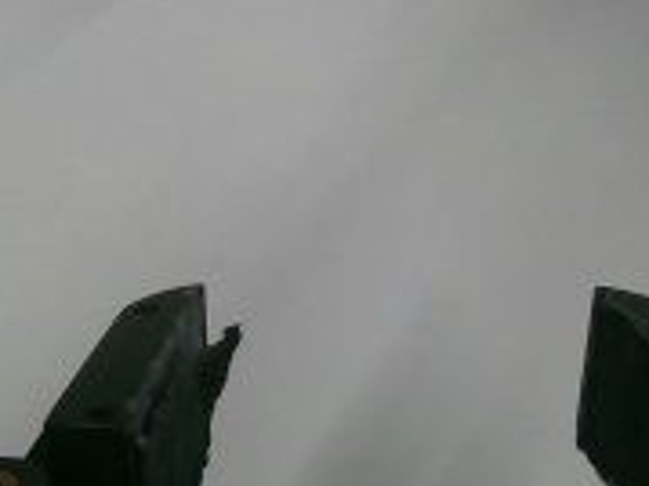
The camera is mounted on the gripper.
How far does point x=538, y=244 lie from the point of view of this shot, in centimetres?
About 21.9 centimeters.

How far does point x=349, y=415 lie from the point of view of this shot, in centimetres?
About 18.5 centimeters.

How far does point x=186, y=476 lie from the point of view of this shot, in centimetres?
About 8.6 centimeters.

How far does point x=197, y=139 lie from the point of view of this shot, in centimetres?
About 23.3 centimeters.

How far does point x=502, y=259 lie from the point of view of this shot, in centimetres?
About 21.5 centimeters.

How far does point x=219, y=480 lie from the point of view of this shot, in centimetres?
About 17.3 centimeters.

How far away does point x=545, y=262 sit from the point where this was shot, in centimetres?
About 21.5 centimeters.

